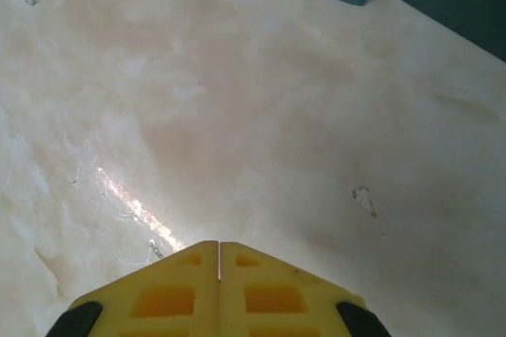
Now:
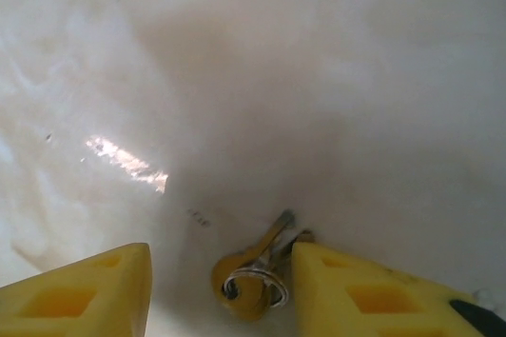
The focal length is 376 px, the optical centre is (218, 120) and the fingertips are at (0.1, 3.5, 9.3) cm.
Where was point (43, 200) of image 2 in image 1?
[62, 222]
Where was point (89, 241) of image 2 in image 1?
[86, 254]
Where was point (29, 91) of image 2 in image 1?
[69, 151]
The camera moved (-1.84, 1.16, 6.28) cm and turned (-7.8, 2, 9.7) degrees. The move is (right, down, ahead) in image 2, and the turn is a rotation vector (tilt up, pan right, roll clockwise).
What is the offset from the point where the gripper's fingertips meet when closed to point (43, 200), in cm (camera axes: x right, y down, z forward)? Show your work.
Same point in image 1: (62, 222)
Lens distortion: small
Without the rotation = (62, 222) rotated by (7.8, -2, -9.7) degrees = (67, 195)
Parallax in x = 67 − 43 = 24 px
Pixels from centre = 67 − 218 = -151 px
Depth = (focal length × move right − pixels from centre × move ahead) / parallax = (376 × (-1.84) − (-151) × 6.28) / 24 = (-691.84 − (-948.28)) / 24 = 256.44 / 24 = 10.7 cm
Right of the camera = (x − centre x) × depth / focal length = (43 − 218) × 10.7 / 376 = -5.0 cm
Down from the camera = (y − centre y) × depth / focal length = (200 − 120) × 10.7 / 376 = 2.3 cm
From the fingertips = (right, down, depth) − fingertips = (-5.0, 2.3, 10.7) − (0.1, 3.5, 9.3) = (-5.1, -1.2, 1.4) cm
Would closing now pinch that exact spot? no
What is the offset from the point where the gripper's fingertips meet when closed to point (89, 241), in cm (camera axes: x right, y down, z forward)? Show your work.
Same point in image 1: (86, 254)
Lens distortion: small, but the parallax is too slight for a reliable depth
Depth by eye ≈ 10.9 cm
Right of the camera = (x − centre x) × depth / focal length = (89 − 218) × 10.9 / 376 = -3.7 cm
Down from the camera = (y − centre y) × depth / focal length = (241 − 120) × 10.9 / 376 = 3.5 cm
From the fingertips = (right, down, depth) − fingertips = (-3.7, 3.5, 10.9) − (0.1, 3.5, 9.3) = (-3.8, 0.0, 1.6) cm
Would closing now pinch that exact spot? maybe
